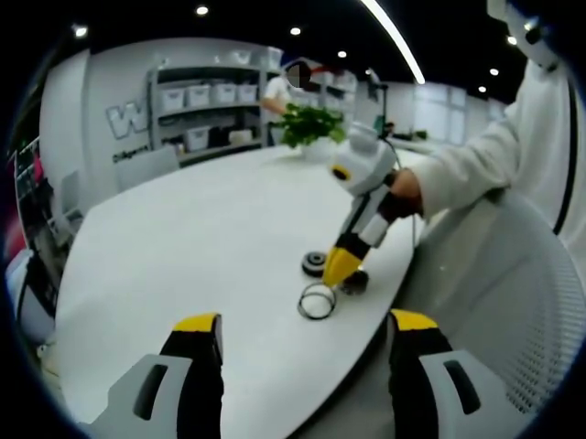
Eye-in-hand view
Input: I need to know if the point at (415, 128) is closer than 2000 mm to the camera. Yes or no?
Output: no
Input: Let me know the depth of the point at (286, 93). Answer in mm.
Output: 1429
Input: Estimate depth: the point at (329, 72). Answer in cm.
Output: 279.6
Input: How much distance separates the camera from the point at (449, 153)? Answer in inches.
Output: 8.9
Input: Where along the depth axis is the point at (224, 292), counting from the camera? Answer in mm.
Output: 245
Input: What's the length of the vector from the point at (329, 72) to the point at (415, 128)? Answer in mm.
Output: 2568
